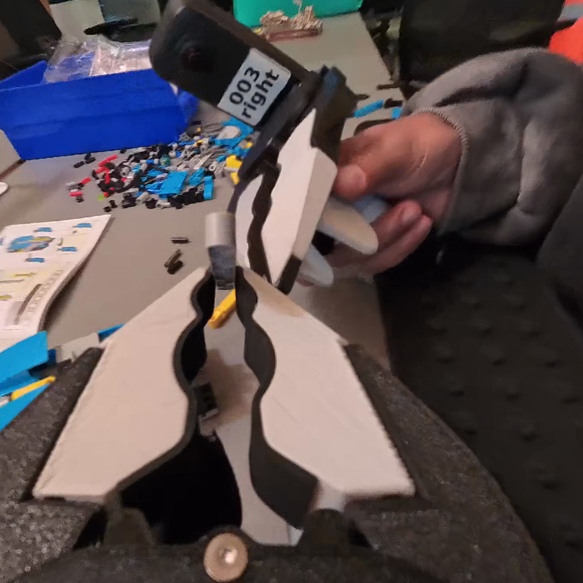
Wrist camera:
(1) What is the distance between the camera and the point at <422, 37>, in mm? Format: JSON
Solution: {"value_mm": 1355}
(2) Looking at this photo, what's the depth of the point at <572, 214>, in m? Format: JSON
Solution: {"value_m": 0.233}
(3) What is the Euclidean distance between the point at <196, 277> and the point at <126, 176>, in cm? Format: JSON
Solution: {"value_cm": 42.4}
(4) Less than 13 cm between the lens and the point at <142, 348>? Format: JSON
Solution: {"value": true}
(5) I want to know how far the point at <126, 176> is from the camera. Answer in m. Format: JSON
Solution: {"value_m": 0.475}
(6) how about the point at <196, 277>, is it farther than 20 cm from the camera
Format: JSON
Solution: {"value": false}
